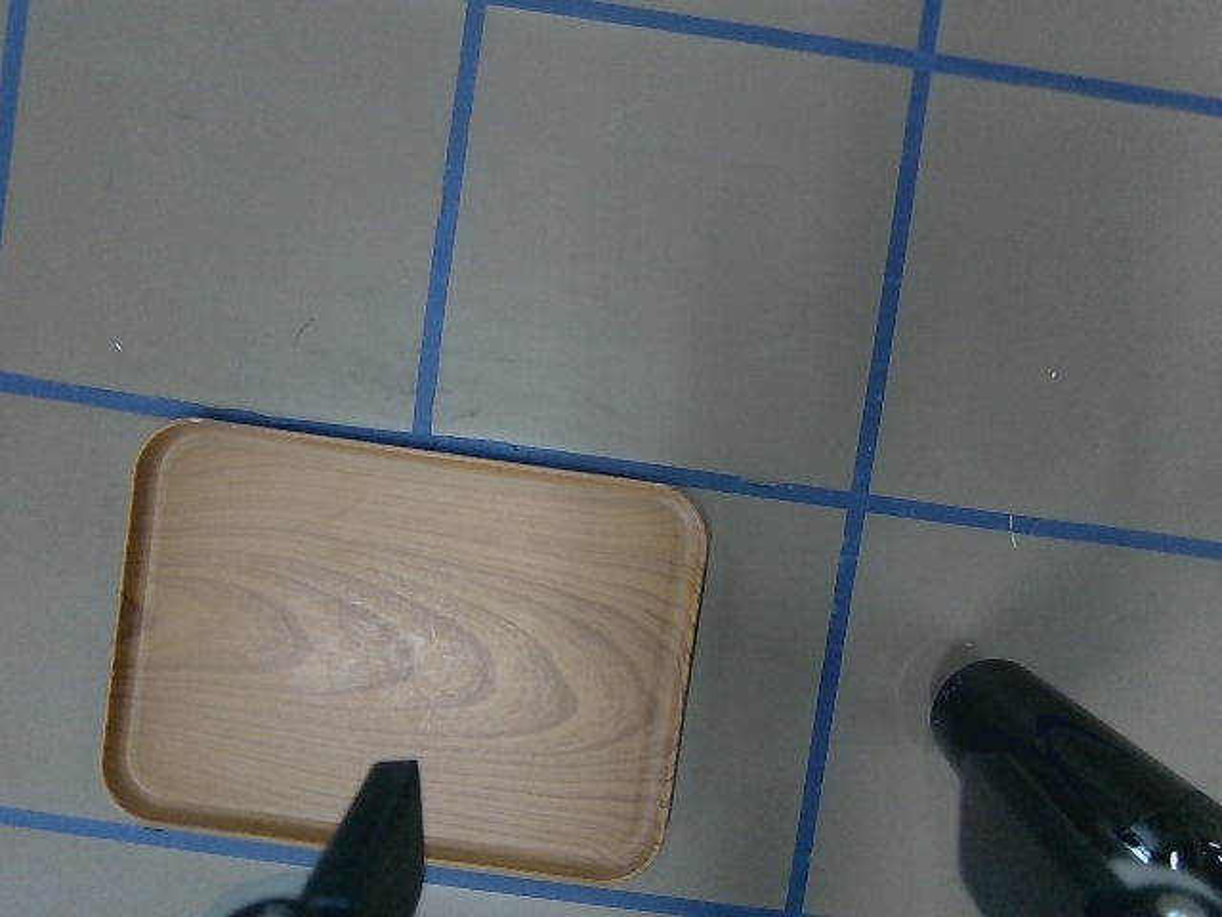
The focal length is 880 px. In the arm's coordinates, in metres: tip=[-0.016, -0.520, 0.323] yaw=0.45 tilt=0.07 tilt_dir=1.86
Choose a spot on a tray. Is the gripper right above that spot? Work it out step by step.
Tray: pixel (340, 606)
Spot straight below the gripper: (633, 541)
Offset right in the picture ≈ -0.161 m
Offset up in the picture ≈ -0.033 m
Picture right, in the arm's axes = (cos(yaw), sin(yaw)) = (cos(0.45), sin(0.45)) = (0.900, 0.435)
Picture up, in the arm's axes = (-sin(yaw), cos(yaw)) = (-0.435, 0.900)
Move = offset right · picture right + offset up · picture up = -0.161 · (0.900, 0.435) + (-0.033) · (-0.435, 0.900) = (-0.131, -0.100) m
Goal = tip + move = (-0.016, -0.520) + (-0.131, -0.100) = (-0.147, -0.620) m
Length of the move = √((-0.131)² + (-0.100)²) = 0.165 m
Lined up (within 0.02 m)? 0.165 ≥ 0.02, so no
